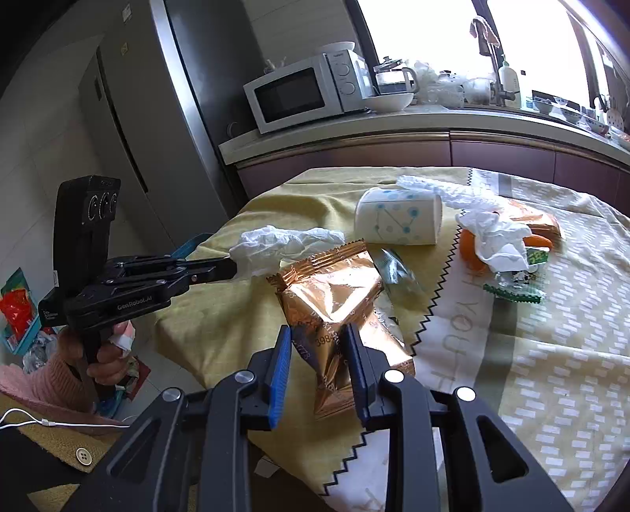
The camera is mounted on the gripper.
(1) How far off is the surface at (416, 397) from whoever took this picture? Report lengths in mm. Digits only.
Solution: 64
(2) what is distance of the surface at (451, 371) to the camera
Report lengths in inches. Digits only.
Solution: 5.1
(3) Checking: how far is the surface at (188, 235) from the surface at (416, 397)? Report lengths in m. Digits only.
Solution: 1.204
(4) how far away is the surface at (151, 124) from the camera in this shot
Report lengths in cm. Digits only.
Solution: 65.7
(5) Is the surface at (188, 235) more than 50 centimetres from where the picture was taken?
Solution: Yes
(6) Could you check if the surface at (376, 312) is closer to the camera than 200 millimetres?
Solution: Yes
